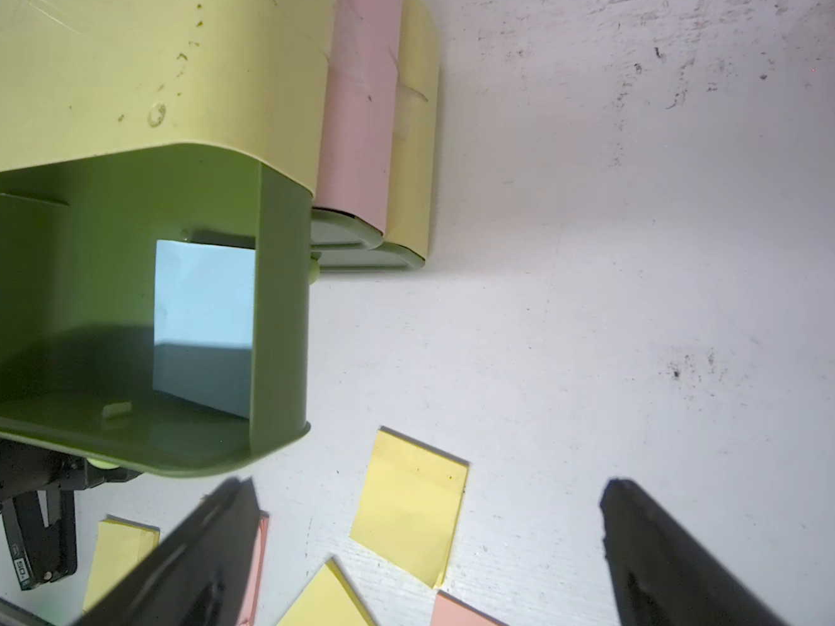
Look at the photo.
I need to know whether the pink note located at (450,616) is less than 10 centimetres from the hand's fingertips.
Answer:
No
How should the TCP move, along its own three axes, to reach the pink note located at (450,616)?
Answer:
Right: 2.1 centimetres, down: 24.5 centimetres, forward: 9.6 centimetres
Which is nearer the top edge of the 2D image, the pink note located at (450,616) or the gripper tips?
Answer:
The gripper tips
